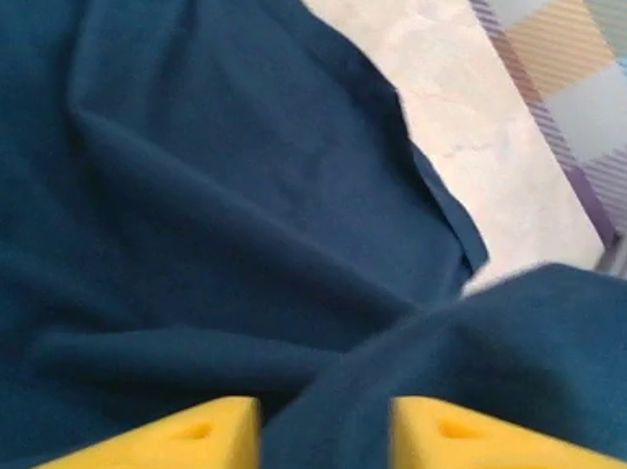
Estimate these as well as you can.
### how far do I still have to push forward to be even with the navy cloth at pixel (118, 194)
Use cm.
17.6 cm

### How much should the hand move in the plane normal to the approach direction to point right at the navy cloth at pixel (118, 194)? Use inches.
left 3.4 in, down 1.9 in

